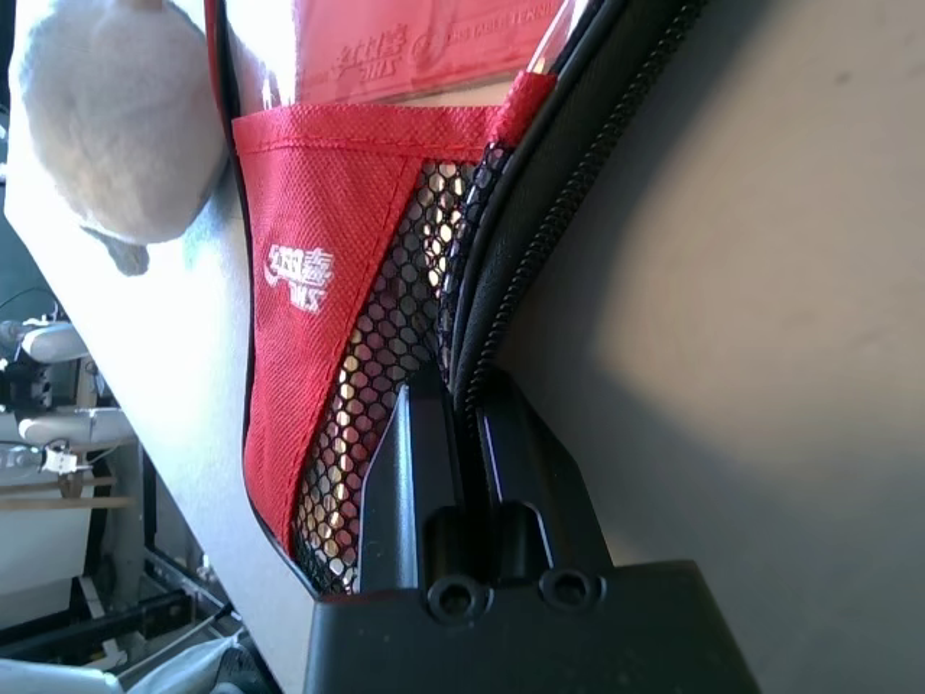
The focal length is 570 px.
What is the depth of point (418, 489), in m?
0.09
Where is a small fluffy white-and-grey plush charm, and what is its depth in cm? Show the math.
Location: (113, 75)
Endpoints: (34, 149), (217, 114)
Span in pixels = √((217 − 34)² + (149 − 114)²) = 186 px
True span ≈ 6.4 cm
Depth = focal length × true span / span in pixels = 570 × 6.4 / 186 = 19.6 cm
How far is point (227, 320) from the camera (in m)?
0.24
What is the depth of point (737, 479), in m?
0.11
